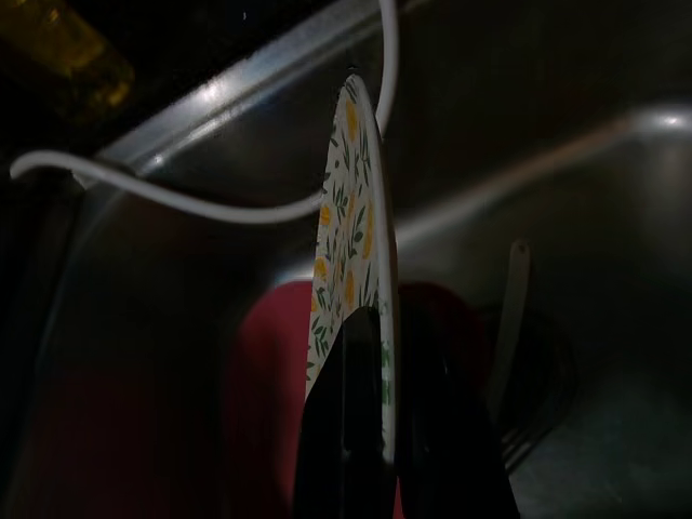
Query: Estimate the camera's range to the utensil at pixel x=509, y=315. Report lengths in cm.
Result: 33.5cm
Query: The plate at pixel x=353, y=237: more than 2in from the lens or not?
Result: yes
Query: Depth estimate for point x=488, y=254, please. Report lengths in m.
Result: 0.366m
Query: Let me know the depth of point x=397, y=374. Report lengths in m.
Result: 0.070m
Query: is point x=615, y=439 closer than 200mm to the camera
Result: no
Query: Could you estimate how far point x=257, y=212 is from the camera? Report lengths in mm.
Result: 325mm
